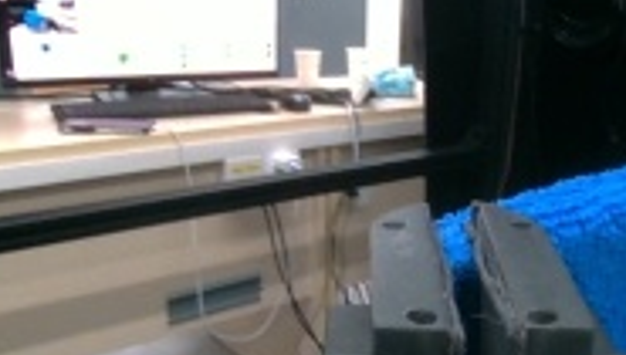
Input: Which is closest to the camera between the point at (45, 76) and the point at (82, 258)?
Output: the point at (82, 258)
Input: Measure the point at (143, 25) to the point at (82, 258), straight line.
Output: 0.57 metres
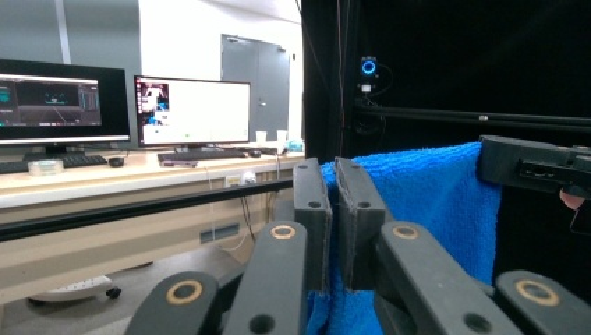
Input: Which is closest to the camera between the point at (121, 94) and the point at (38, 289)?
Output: the point at (38, 289)
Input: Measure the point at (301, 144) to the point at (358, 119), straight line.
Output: 0.56 metres
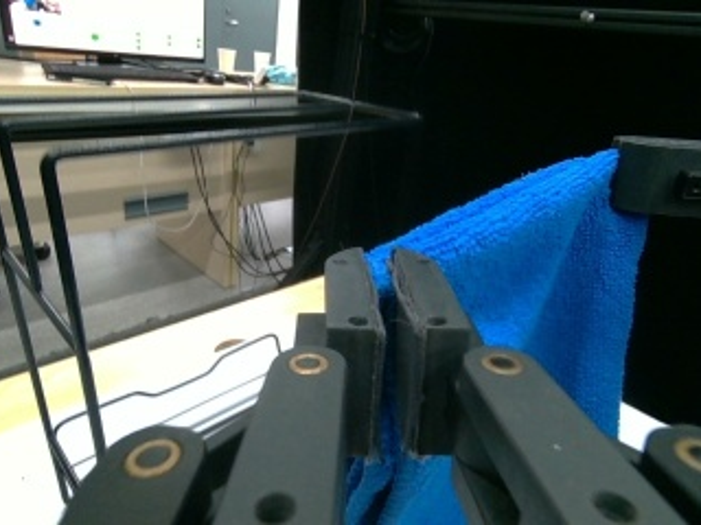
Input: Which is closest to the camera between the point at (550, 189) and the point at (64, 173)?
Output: the point at (550, 189)
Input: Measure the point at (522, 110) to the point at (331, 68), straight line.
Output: 0.55 metres
